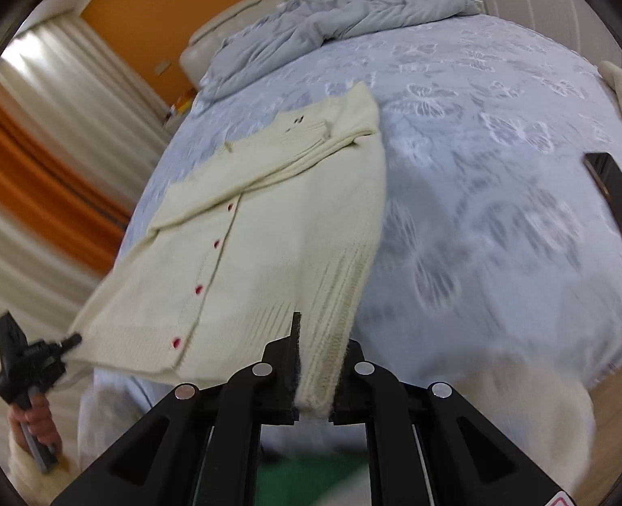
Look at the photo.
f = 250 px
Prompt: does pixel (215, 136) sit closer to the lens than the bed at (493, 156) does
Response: No

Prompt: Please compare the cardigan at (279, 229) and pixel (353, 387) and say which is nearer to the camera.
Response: That's pixel (353, 387).

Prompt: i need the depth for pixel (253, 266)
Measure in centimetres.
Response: Approximately 23.6 centimetres.

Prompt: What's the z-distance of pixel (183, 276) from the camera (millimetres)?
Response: About 287 millimetres from the camera.

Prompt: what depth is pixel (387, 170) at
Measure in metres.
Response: Somewhere near 0.302 metres.

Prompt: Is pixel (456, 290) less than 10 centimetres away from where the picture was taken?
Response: No

